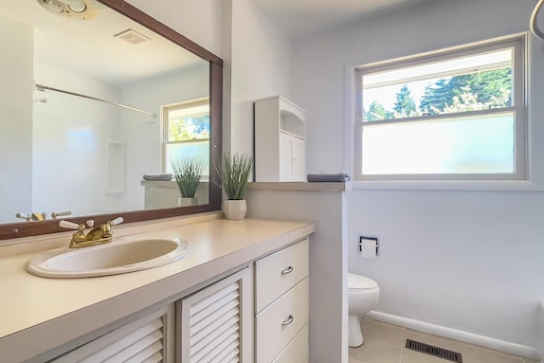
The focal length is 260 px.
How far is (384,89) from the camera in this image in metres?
2.15

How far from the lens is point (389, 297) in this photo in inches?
77.1

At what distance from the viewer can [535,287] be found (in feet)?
5.12

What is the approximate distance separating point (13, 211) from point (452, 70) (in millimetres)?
2606

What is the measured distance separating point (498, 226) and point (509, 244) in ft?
0.40

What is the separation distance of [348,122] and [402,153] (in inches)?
19.4

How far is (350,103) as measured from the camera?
2.15 meters

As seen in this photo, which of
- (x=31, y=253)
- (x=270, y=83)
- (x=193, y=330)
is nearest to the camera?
(x=193, y=330)

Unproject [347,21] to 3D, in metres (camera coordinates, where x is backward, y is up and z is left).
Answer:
(-2.09, 1.31, -0.62)

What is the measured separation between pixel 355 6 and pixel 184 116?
1502mm

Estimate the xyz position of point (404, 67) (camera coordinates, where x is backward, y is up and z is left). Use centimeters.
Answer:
(-204, 91, -106)

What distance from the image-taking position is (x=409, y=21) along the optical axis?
76.8 inches

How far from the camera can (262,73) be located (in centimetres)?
205

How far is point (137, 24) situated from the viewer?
1269mm

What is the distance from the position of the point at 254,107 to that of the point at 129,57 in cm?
89

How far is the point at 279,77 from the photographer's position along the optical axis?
2280mm

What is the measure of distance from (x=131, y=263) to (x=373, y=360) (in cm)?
149

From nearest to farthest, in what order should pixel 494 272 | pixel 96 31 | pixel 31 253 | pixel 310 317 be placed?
pixel 31 253
pixel 96 31
pixel 310 317
pixel 494 272

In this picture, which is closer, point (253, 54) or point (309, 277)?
point (309, 277)

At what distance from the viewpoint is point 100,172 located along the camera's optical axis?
1.17 metres

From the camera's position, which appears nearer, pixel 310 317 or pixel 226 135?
pixel 310 317

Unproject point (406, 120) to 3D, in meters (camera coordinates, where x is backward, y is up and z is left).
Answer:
(-2.03, 0.48, -1.06)

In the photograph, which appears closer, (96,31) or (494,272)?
(96,31)
